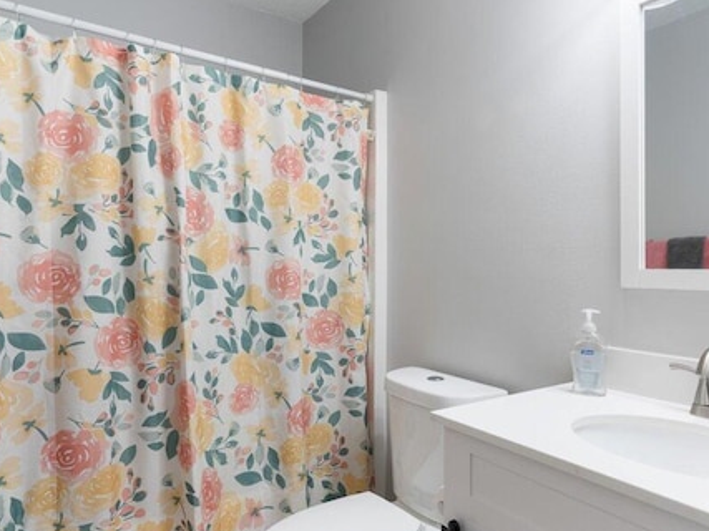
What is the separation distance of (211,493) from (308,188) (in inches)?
42.7

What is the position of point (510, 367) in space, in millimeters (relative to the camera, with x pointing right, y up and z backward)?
(460, -300, -1438)

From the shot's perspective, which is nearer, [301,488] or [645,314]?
[645,314]

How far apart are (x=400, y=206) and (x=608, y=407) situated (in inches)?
42.4

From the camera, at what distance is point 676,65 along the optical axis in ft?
3.57

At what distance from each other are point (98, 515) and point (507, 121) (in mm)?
1640

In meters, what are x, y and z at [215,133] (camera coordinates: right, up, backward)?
(-0.45, 0.43, -1.66)

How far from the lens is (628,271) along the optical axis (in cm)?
114

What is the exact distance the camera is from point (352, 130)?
6.33ft

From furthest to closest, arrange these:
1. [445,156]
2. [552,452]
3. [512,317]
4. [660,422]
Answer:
[445,156], [512,317], [660,422], [552,452]

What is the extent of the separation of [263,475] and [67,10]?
1.96 meters

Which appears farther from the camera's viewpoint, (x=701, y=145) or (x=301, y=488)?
(x=301, y=488)

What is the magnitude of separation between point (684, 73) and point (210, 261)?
138 centimetres

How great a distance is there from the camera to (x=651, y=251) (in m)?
1.11

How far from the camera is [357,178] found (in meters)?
1.96

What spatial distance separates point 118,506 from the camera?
1.48m

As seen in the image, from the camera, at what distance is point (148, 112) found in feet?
5.02

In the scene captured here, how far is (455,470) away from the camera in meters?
0.99

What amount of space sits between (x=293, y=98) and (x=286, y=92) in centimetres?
3

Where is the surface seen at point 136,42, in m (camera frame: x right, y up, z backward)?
(-0.66, 0.68, -1.55)

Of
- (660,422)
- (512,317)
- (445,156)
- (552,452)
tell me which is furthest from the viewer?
(445,156)

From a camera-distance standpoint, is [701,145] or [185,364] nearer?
[701,145]

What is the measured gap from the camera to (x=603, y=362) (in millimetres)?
1146
